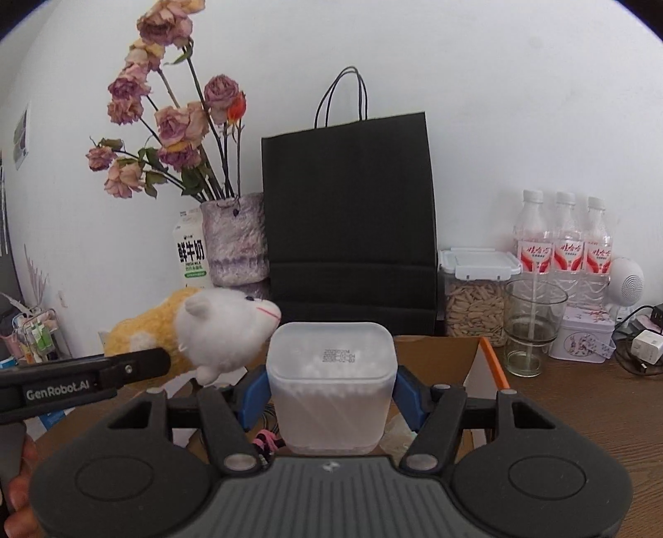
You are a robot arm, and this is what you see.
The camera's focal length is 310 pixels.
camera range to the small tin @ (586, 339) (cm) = 31
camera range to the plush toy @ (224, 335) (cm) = 16
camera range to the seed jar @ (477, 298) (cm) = 39
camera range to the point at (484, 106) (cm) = 38
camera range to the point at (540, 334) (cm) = 30
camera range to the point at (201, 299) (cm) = 16
